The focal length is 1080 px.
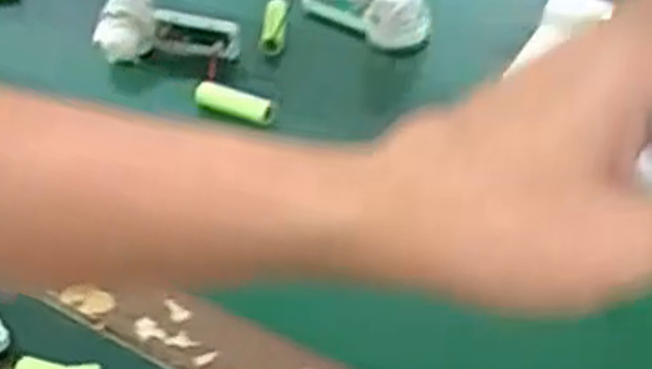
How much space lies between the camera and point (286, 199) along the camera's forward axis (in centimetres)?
32.5

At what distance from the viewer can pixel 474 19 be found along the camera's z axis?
0.883 m

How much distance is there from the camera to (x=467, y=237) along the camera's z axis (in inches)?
12.48

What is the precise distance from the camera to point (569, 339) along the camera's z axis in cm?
53.5

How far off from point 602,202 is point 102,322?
0.308 m

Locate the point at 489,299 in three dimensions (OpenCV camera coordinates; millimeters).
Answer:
(49, 34, 327)

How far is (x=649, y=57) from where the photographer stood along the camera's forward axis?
31.3cm

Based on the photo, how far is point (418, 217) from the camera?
0.325 meters

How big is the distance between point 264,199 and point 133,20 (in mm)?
465

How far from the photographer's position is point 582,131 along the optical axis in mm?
315

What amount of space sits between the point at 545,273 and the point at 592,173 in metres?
0.032

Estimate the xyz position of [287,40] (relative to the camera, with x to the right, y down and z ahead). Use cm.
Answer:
(-2.8, -10.5, 80.1)

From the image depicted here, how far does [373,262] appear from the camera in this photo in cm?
33.1

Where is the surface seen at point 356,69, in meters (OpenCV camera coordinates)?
(0.022, -0.082, 0.788)

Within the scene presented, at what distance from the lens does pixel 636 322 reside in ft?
1.732
